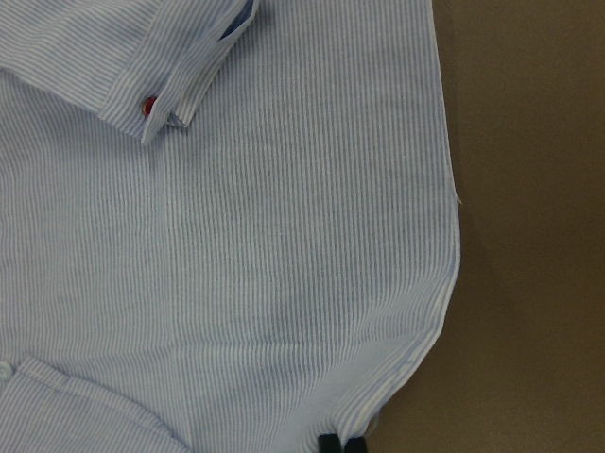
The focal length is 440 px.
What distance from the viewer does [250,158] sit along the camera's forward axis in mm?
239

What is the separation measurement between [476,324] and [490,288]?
0.019 meters

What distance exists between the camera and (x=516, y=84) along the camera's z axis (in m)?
0.216

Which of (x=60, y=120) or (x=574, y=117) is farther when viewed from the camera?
(x=60, y=120)

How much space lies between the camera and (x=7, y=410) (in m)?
0.263

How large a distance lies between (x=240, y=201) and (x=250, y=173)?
1.7 centimetres

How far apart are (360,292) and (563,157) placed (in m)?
0.120

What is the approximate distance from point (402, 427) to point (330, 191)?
0.424 feet

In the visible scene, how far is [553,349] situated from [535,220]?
0.211 ft

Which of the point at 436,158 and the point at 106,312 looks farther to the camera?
the point at 106,312

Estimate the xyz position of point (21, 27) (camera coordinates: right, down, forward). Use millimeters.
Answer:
(-163, -114, 251)

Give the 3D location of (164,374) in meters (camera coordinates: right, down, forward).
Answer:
(-0.079, 0.085, 0.249)

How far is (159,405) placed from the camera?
25.1 cm

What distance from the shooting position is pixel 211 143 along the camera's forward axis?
24.3 cm

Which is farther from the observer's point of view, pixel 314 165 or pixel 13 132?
pixel 13 132

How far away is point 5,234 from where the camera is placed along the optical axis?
0.266m

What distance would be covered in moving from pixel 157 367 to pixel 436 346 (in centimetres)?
15.5

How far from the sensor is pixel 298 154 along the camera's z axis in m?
0.234

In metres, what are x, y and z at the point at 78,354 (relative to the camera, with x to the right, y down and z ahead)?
(-0.133, 0.077, 0.259)

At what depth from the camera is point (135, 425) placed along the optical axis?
0.250 meters

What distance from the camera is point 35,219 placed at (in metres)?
0.263
